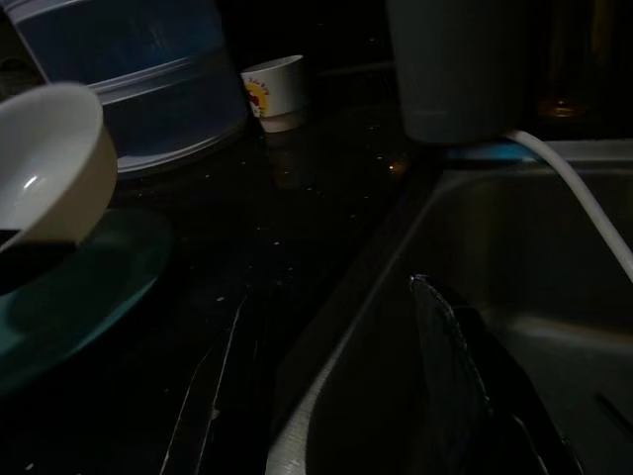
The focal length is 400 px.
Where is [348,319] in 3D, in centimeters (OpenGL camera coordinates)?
(2.0, -5.4, -24.3)

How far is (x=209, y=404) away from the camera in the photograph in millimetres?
66

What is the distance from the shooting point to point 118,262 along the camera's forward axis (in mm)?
287

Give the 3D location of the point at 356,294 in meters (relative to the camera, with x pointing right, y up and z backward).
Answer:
(0.026, -0.041, -0.255)

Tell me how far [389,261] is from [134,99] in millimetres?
382

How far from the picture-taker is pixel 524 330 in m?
0.415

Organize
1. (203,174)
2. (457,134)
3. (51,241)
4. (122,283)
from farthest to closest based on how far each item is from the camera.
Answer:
(203,174), (457,134), (122,283), (51,241)

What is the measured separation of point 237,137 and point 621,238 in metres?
0.454

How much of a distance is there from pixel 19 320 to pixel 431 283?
0.870ft

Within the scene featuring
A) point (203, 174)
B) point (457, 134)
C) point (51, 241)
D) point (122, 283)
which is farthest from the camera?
point (203, 174)

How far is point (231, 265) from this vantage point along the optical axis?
0.263 m

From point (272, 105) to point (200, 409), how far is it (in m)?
0.497

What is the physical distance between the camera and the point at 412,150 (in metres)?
0.385

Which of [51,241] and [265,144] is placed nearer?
[51,241]

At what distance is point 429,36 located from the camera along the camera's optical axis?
1.101ft

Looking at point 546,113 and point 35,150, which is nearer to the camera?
point 35,150

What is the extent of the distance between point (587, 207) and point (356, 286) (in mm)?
217

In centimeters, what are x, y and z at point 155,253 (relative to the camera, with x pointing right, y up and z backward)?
(-11.4, -1.7, -28.4)

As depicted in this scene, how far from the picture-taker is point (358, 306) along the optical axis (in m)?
0.253

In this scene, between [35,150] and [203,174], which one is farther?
[203,174]

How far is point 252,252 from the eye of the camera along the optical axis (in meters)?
0.274

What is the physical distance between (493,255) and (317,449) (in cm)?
27.5

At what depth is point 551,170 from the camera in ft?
1.146
